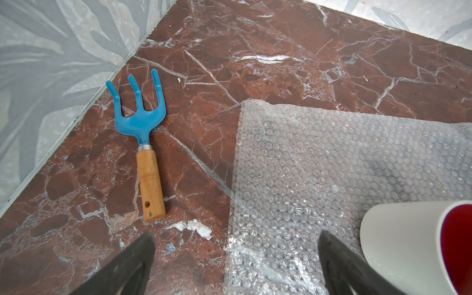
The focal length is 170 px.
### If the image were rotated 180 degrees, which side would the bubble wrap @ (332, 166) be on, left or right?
left

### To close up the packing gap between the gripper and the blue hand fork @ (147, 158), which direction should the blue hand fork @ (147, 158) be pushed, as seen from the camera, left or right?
right

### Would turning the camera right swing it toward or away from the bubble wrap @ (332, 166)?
toward

